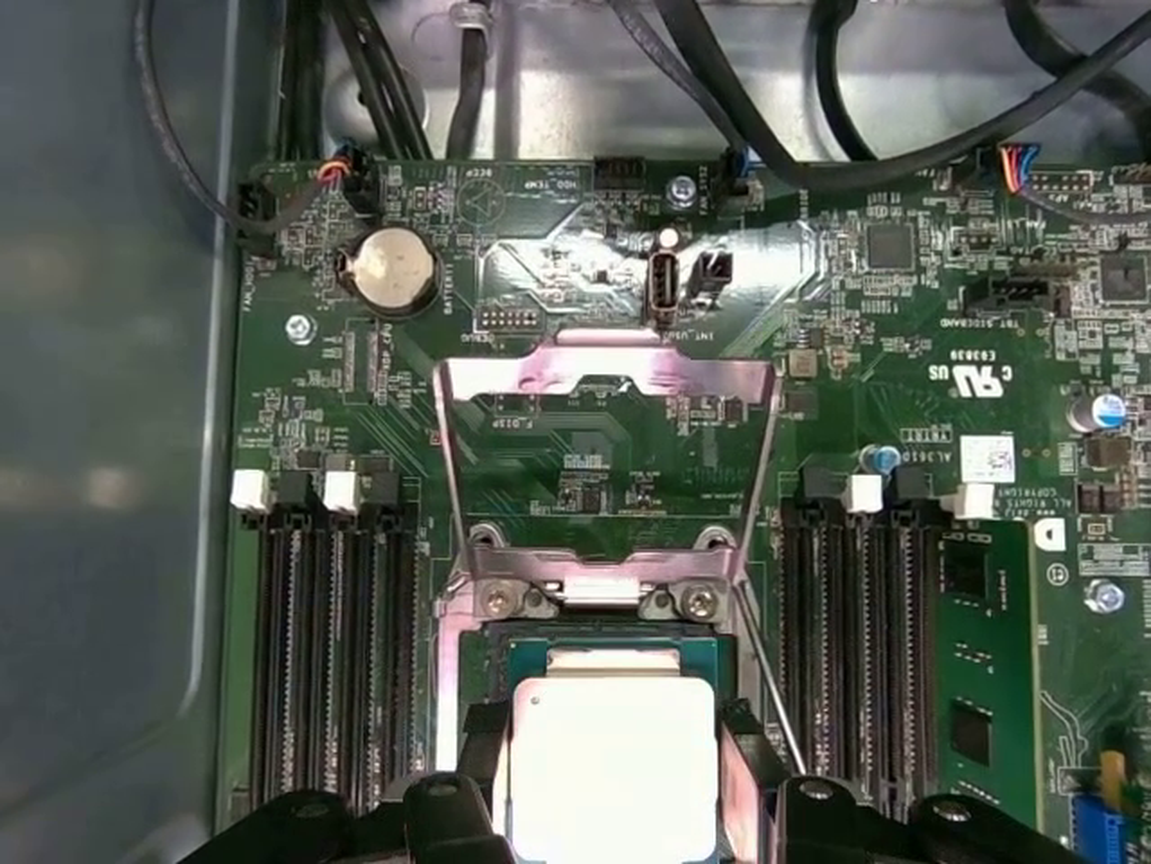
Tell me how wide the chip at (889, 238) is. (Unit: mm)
The chip at (889, 238) measures 11 mm across.
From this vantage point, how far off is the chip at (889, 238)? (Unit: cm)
Along the camera's viewing axis, the chip at (889, 238) is 17.7 cm out.
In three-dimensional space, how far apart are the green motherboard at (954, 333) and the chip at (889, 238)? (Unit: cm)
From the green motherboard at (954, 333) to the chip at (889, 238) it is 2.9 cm.
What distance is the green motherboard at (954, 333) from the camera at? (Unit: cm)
Looking through the camera, the green motherboard at (954, 333) is about 17.5 cm away.
